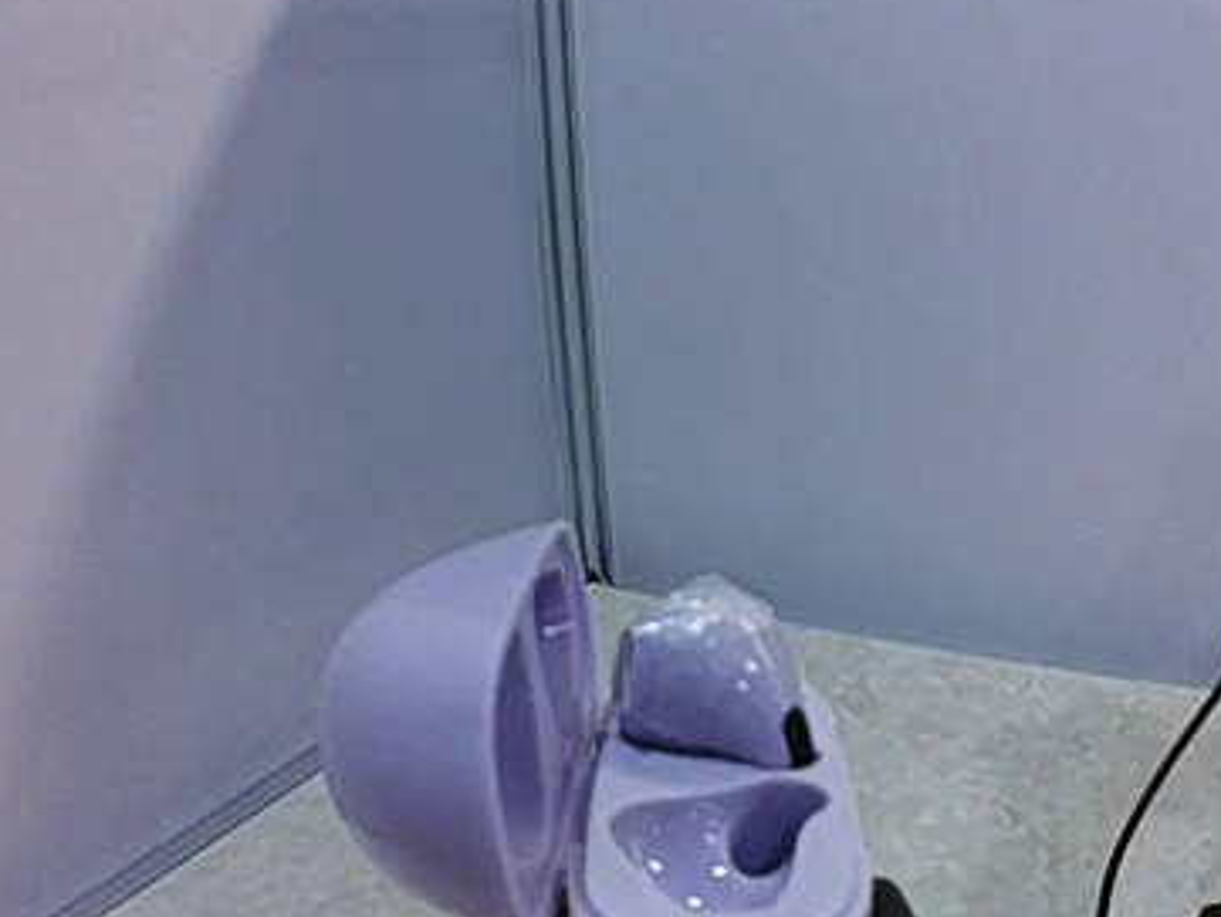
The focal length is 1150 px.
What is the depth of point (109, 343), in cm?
62.8
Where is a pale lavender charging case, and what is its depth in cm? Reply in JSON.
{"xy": [711, 878], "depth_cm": 7.2}
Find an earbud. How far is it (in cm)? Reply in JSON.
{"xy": [705, 685], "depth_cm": 8.8}
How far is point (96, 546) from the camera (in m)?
0.624
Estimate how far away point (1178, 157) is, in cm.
77.4
